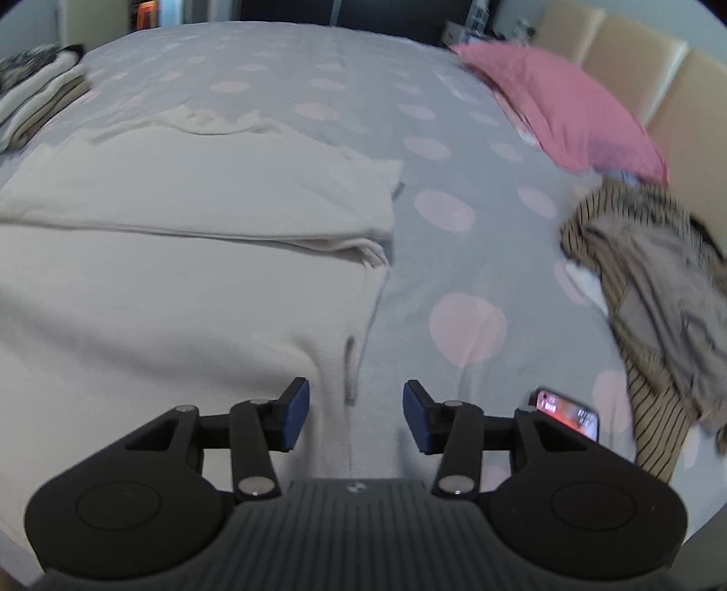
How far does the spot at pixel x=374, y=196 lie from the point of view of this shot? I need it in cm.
Its depth is about 31.4 cm.
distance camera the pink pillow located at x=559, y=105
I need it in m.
Its depth is about 0.606 m.
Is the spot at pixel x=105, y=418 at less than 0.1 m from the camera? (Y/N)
N
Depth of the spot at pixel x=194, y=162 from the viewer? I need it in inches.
Approximately 12.6 in.
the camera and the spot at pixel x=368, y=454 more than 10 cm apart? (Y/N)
Y
